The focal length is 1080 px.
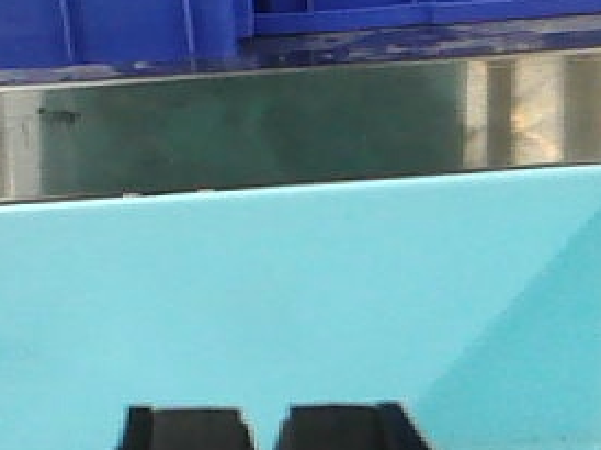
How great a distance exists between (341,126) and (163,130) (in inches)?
3.44

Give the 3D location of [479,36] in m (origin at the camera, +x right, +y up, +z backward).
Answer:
(0.097, 0.102, -0.588)

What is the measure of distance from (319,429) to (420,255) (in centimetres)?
26.2

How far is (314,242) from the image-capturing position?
35.8cm

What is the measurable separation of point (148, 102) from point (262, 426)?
199mm

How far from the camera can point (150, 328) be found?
1.201ft

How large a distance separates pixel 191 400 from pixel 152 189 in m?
0.185

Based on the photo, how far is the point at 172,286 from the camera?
1.183 ft

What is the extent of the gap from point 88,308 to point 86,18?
0.258 m

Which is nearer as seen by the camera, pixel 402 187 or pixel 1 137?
pixel 402 187

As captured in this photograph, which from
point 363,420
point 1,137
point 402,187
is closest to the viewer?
point 363,420

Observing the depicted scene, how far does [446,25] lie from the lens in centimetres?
66.5

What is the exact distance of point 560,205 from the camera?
36.2 cm

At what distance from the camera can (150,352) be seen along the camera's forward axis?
0.370 m

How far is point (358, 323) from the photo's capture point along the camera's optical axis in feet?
1.214

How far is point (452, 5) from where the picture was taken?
0.663 m

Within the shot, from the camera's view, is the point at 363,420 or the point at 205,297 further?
the point at 205,297

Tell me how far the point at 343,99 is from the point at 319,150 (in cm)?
2.8

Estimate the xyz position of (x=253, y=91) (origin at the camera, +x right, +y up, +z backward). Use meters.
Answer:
(-0.023, 0.065, -0.524)

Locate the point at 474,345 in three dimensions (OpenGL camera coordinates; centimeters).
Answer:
(5.9, -4.1, -37.5)

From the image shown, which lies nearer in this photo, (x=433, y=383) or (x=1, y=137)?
(x=433, y=383)

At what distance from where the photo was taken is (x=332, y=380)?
1.238 feet

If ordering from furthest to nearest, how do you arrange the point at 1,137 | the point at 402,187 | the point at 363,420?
the point at 1,137, the point at 402,187, the point at 363,420
